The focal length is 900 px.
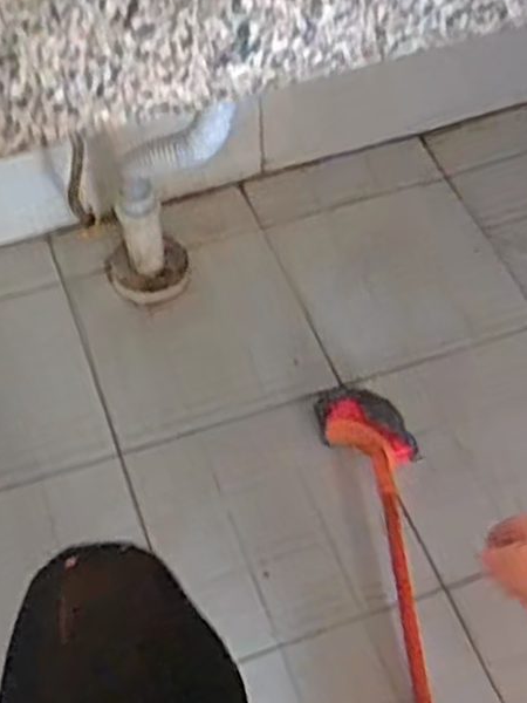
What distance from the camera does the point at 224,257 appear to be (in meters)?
1.310

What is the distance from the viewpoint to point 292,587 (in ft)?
3.367

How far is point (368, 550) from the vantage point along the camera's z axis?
1038 millimetres

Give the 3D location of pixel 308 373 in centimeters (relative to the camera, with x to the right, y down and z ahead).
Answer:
(6.1, 3.0, 121.6)

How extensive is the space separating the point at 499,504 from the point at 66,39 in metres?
0.780

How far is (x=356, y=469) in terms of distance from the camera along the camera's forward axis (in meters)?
1.114

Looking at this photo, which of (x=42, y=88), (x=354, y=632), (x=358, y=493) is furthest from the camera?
(x=358, y=493)

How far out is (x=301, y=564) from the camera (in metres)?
1.044

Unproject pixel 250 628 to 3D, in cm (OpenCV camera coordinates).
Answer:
(-1.5, 31.3, 98.8)

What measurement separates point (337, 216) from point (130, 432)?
18.34 inches

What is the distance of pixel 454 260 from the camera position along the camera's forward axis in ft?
4.351

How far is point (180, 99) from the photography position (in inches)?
20.87

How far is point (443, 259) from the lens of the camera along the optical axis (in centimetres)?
132.6

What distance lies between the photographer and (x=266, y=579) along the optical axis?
40.75 inches

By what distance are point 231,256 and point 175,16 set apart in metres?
0.828

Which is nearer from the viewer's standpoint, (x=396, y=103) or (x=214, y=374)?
(x=214, y=374)

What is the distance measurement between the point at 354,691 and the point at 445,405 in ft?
1.387

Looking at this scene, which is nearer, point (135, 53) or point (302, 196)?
point (135, 53)

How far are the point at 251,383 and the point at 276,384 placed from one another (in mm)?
35

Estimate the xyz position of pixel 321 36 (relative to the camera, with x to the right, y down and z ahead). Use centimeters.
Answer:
(3.3, -17.9, 53.4)

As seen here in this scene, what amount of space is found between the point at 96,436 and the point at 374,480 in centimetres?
36.1

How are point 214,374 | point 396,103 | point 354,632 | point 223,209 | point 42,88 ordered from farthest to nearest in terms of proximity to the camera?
point 396,103 → point 223,209 → point 214,374 → point 354,632 → point 42,88

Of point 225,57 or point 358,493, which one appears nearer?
point 225,57
